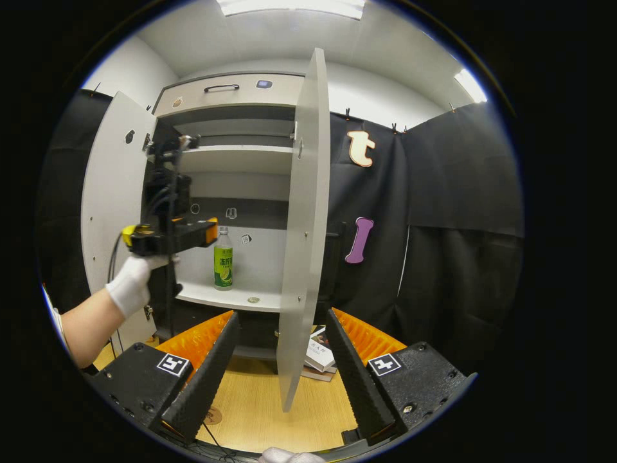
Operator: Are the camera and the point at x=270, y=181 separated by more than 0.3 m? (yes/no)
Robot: Yes.
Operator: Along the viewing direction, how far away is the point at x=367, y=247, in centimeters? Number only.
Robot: 119.9
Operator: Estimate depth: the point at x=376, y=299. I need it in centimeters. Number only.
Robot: 123.5
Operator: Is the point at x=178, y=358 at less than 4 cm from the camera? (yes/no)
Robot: No.
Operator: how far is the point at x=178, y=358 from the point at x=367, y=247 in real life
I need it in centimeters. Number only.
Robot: 122.5
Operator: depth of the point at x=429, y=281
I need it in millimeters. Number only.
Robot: 1000
